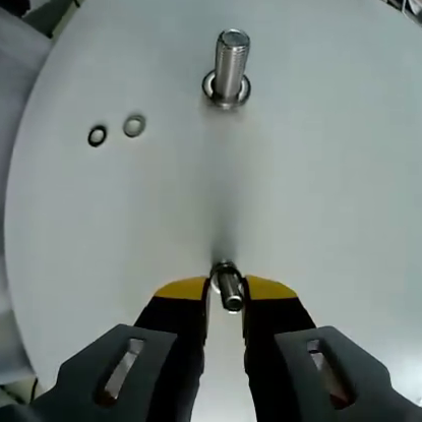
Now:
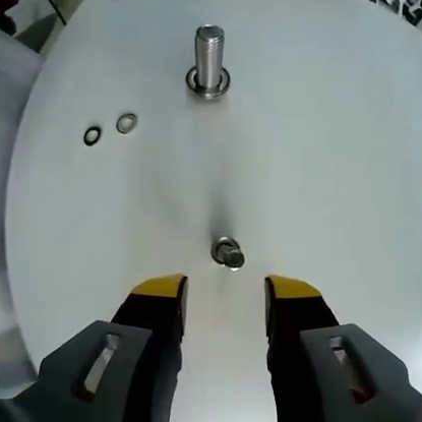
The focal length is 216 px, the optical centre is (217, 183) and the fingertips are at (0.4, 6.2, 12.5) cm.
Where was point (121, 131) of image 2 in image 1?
[129, 135]
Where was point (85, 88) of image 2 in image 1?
[93, 82]
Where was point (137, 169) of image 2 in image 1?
[143, 178]
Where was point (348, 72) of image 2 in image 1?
[371, 90]
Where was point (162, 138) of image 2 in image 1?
[171, 147]
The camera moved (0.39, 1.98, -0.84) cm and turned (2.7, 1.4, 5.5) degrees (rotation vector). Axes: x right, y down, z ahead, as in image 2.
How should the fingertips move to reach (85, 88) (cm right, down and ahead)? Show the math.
Same point in image 1: (93, 82)
Lens distortion: too large to triangulate
Depth by eye ≈ 17.7 cm
Right of the camera ≈ -13.6 cm
Down from the camera ≈ -9.7 cm
From the fingertips = (right, down, depth) − fingertips = (-13.6, -9.7, 17.7) − (0.4, 6.2, 12.5) = (-14.0, -15.9, 5.2) cm
Between the fingers? no
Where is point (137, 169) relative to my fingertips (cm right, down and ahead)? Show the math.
Same point in image 1: (143, 178)
Lens distortion: small
Without the rotation = (143, 178) rotated by (-2.7, -1.4, -5.5) degrees = (137, 196)
Disparity in y = 196 − 169 = 27 px
Pixels from centre = 196 − 183 = 13 px
Depth = (focal length × move down − pixels from centre × move ahead) / disparity = (216 × 1.98 − 13 × (-0.84)) / 27 = (427.68 − (-10.92)) / 27 = 438.6 / 27 = 16.2 cm
Right of the camera ≈ -6.3 cm
Down from the camera ≈ -1.1 cm
From the fingertips = (right, down, depth) − fingertips = (-6.3, -1.1, 16.2) − (0.4, 6.2, 12.5) = (-6.7, -7.3, 3.7) cm
Between the fingers? no
